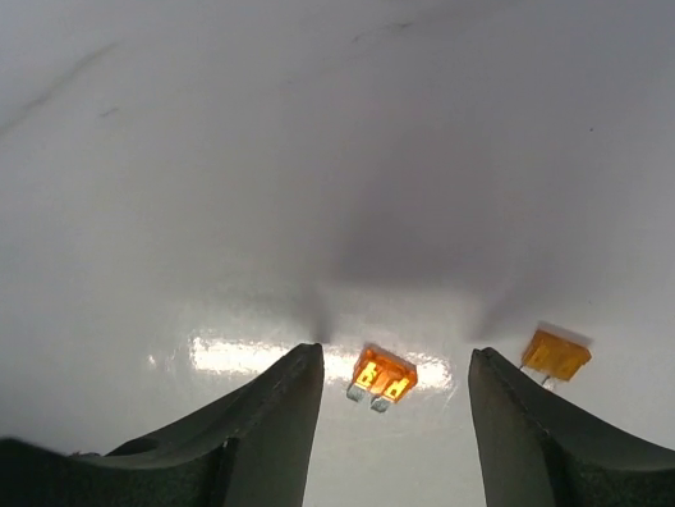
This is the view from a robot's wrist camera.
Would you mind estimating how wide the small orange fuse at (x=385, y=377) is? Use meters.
0.019
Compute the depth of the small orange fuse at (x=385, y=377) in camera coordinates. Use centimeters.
16.2
